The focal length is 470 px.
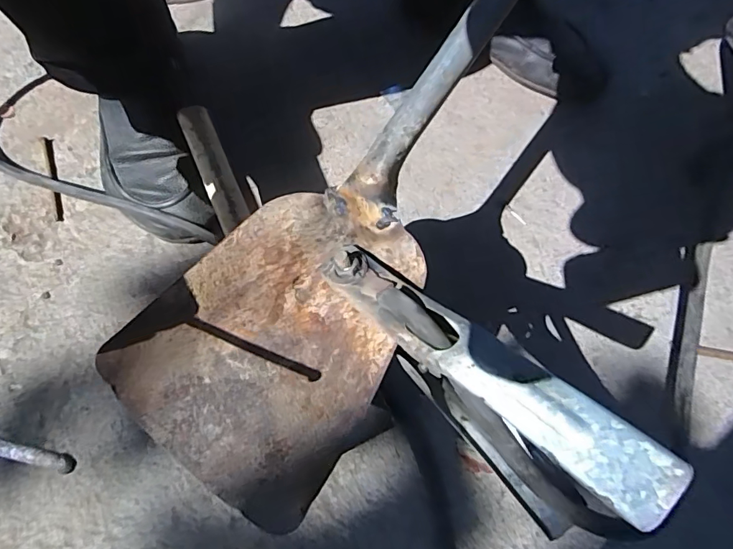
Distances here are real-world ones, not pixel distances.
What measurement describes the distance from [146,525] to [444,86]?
13.81 inches

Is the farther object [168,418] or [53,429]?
[53,429]

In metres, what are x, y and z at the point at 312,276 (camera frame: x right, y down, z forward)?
(-0.030, 0.001, 0.254)

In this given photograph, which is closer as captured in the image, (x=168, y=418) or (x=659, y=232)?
(x=168, y=418)

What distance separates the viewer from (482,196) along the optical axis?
472mm

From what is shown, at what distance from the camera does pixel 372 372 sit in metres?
0.23

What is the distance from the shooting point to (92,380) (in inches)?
14.32

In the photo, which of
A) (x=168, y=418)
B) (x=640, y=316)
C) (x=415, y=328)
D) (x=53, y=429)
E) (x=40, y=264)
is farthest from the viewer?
(x=640, y=316)

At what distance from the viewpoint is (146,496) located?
337mm

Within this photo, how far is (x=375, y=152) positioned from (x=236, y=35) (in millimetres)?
376

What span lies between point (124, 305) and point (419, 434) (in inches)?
10.34

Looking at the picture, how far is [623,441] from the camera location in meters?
0.15

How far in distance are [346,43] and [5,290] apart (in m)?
0.43

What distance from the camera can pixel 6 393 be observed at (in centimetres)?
35.0

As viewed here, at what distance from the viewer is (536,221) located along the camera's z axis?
1.530 ft

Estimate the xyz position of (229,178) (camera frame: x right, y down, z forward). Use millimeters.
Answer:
(-112, -79, 372)

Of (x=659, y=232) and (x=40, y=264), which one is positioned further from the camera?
(x=659, y=232)

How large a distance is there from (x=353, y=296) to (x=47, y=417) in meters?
0.28

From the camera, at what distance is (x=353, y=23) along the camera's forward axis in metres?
0.54

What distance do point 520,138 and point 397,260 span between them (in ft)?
1.06

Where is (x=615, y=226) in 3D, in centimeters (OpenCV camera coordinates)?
(23.8, -4.8, 46.8)

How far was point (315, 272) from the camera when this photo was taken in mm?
254

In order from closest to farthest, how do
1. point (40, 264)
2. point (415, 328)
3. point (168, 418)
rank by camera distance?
point (415, 328) → point (168, 418) → point (40, 264)
